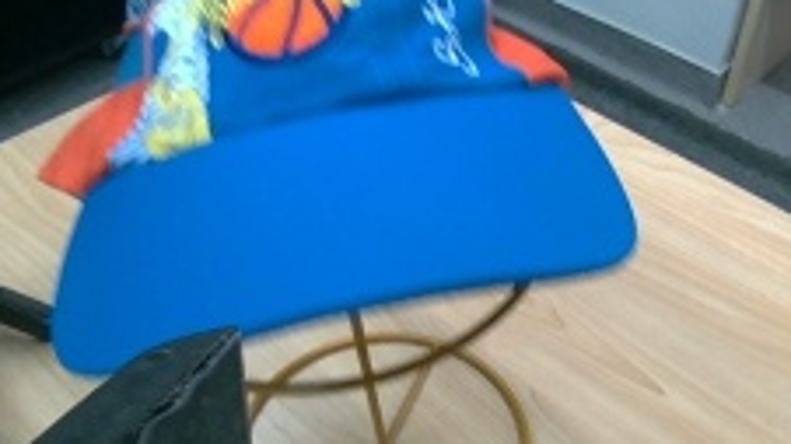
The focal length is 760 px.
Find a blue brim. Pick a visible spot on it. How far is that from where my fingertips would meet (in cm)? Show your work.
Where the fingertips would meet: pixel (559, 358), depth ≈ 11.2 cm
Blue brim: pixel (372, 204), depth ≈ 17.0 cm
Forward = object depth - fingertip depth = 17.0 - 11.2 = 5.8 cm
Right of the fingertips ≈ -3.7 cm
Down from the fingertips ≈ -3.1 cm
Straight-line distance = √(forward² + right² + down²) = √(5.8² + (-3.7)² + (-3.1)²) = 7.5 cm
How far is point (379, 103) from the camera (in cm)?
18.9
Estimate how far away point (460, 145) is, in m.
0.186
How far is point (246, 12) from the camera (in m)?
0.185
